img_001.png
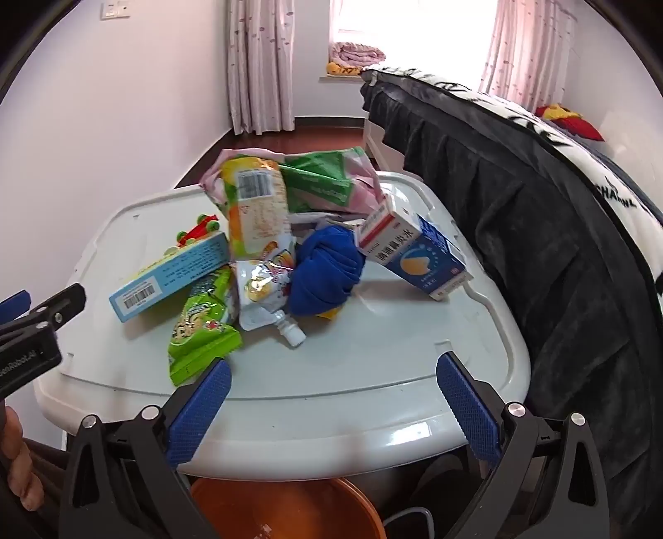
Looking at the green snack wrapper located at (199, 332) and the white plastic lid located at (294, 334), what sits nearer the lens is the green snack wrapper.
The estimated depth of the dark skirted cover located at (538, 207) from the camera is 0.210 m.
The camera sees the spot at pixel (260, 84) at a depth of 1.256 m.
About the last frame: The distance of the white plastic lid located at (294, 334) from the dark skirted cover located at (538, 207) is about 0.298 m.
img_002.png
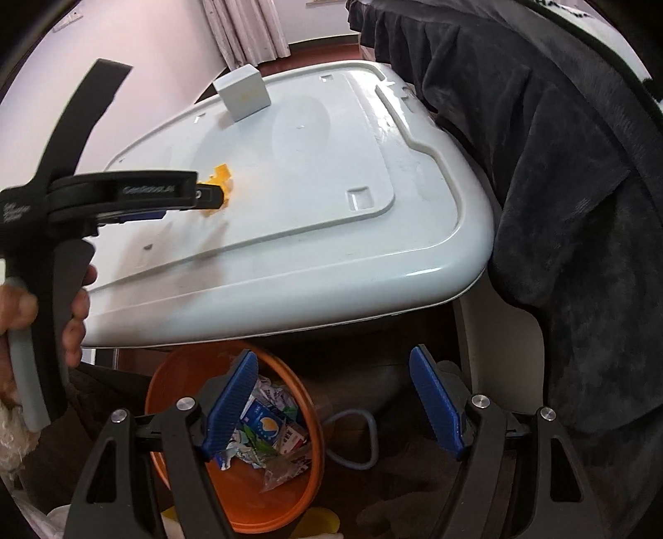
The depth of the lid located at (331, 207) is 0.196 m.
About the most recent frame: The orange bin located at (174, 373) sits 0.273 m from the camera.
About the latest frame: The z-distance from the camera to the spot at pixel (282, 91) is 0.305 m.
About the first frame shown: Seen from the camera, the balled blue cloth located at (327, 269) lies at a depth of 0.187 m.
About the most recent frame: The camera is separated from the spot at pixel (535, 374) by 0.169 m.
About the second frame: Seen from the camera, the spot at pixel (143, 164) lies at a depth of 0.309 m.
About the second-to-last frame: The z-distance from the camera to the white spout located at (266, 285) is 0.196 m.
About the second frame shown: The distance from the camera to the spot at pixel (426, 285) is 0.161 m.
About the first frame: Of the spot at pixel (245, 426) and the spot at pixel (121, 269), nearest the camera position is the spot at pixel (245, 426).
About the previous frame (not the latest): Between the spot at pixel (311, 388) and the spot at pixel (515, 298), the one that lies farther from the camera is the spot at pixel (515, 298).
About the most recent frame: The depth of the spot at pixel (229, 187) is 0.229 m.
